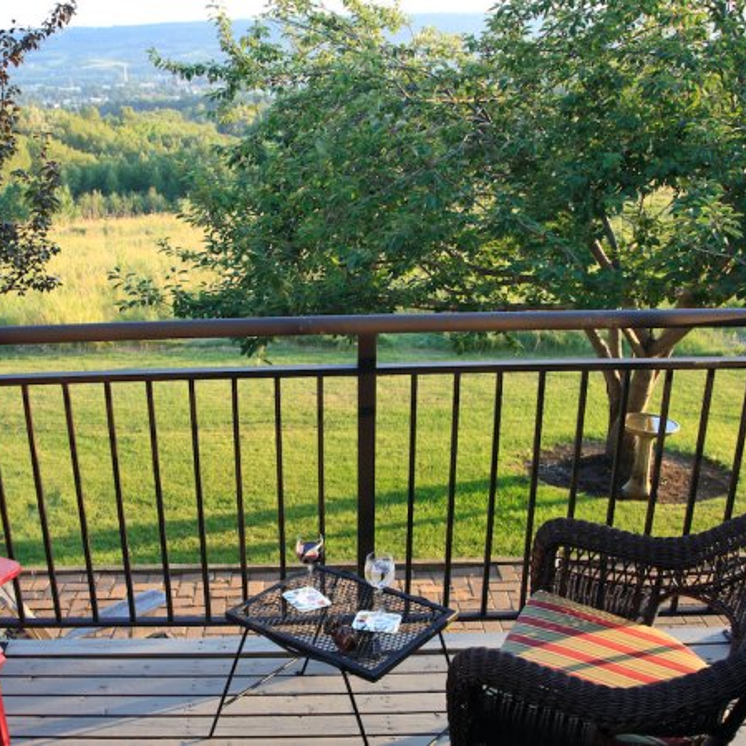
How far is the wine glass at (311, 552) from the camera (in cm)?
247.7
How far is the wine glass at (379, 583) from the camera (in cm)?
241.4
